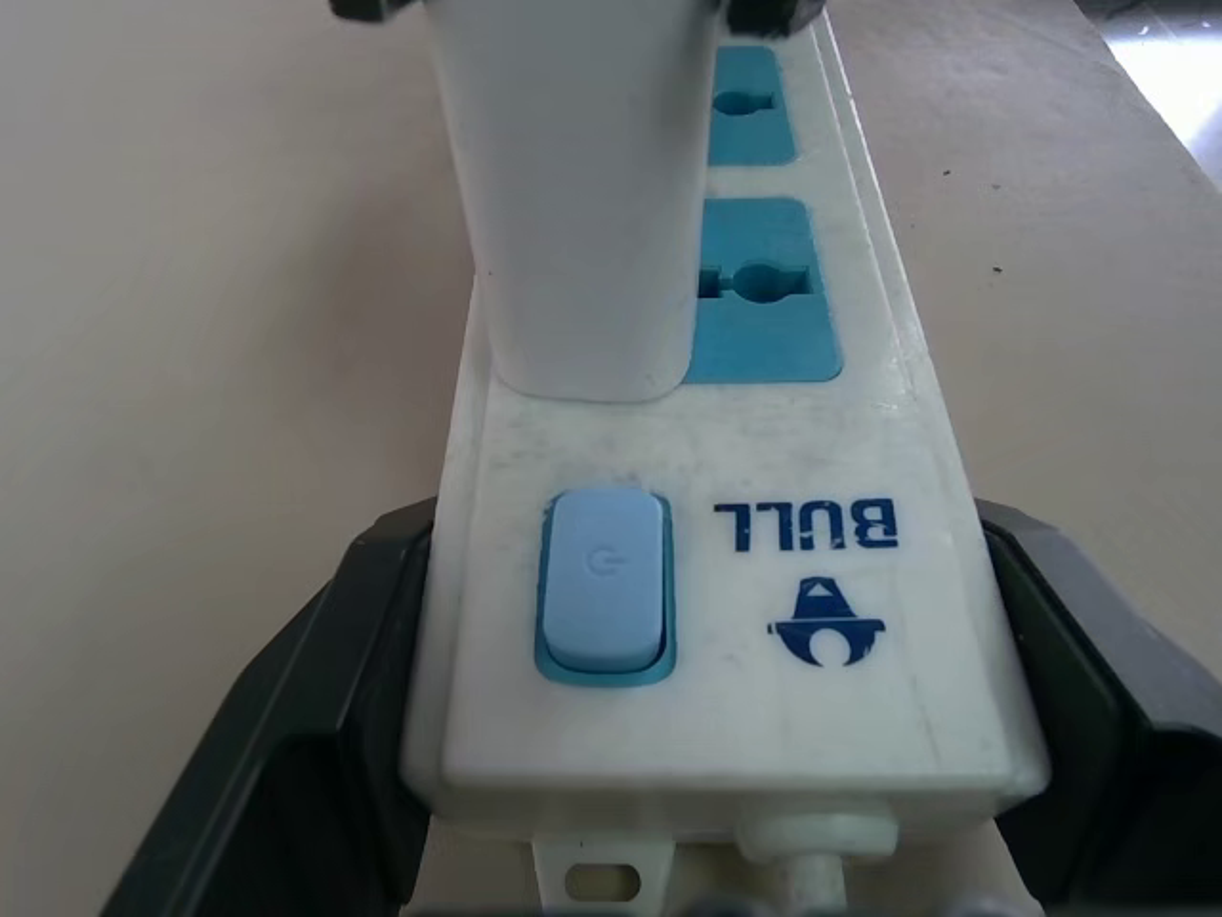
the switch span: 1.8 cm
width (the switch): 1.1 cm
